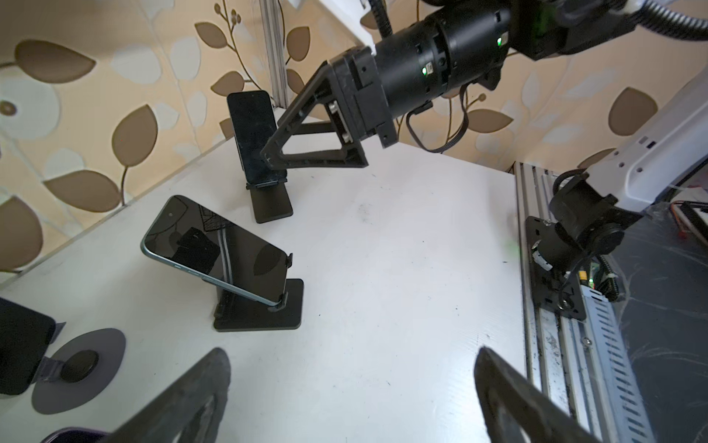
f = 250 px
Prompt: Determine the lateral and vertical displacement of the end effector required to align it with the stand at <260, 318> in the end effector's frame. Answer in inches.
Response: 4.9 in to the left, 6.9 in down

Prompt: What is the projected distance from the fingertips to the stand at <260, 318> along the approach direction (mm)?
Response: About 186 mm

